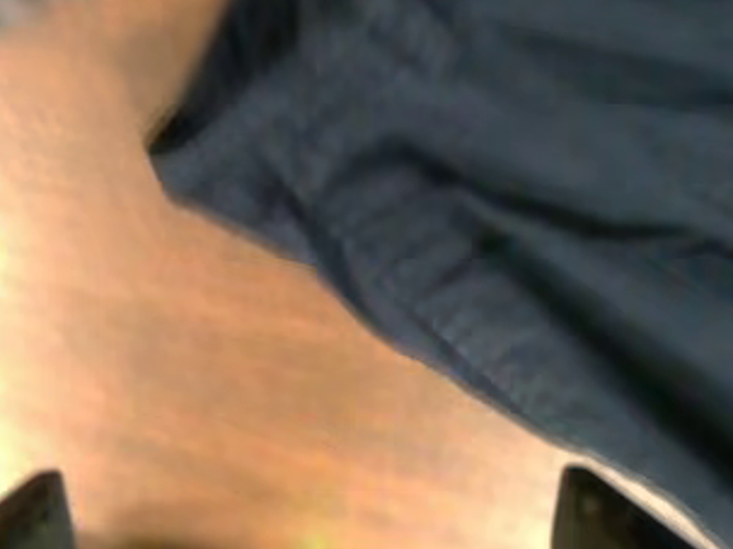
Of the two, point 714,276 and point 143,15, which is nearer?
point 143,15

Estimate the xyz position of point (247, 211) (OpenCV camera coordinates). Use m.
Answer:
(-0.038, -0.020, 0.250)

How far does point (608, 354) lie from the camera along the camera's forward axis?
0.262m

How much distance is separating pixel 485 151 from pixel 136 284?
0.426ft

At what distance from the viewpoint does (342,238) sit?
0.250 meters

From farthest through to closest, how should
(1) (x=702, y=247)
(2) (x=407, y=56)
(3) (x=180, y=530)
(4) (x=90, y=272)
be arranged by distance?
(3) (x=180, y=530) → (4) (x=90, y=272) → (1) (x=702, y=247) → (2) (x=407, y=56)

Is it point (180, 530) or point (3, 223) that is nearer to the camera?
point (3, 223)

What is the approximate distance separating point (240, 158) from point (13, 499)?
0.562ft

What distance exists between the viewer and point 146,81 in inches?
9.56

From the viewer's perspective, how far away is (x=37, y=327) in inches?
11.30

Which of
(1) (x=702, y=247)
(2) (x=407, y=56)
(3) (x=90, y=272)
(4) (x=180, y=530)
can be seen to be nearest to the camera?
(2) (x=407, y=56)

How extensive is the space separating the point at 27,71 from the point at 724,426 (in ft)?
0.853

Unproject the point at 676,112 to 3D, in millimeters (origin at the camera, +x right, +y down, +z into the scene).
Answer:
(91, -48, 233)

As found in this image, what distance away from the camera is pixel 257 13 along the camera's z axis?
0.750ft

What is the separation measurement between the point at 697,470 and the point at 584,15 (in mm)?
161

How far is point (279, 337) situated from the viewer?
0.932 feet

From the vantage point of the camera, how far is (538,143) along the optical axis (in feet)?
0.782

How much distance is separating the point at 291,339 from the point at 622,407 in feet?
0.378

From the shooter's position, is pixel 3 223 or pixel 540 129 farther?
pixel 3 223

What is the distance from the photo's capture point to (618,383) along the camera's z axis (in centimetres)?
26.6

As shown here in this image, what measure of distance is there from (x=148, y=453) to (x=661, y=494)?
0.636ft

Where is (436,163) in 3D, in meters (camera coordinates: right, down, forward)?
(0.021, -0.034, 0.242)

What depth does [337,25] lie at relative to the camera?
22.5 centimetres
